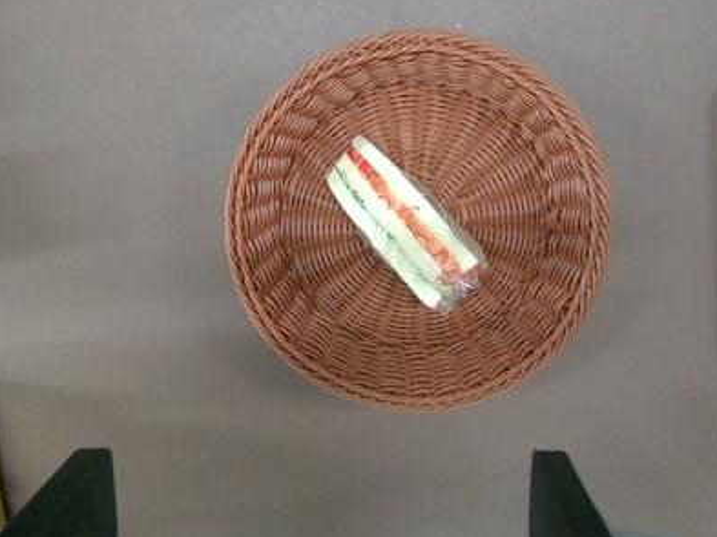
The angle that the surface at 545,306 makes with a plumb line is 35 deg.
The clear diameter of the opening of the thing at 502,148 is 272 millimeters.
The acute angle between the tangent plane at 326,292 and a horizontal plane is 3 deg.
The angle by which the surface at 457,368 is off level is 51 deg.
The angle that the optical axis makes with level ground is 76 deg.
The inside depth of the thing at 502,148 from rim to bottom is 45 millimeters.
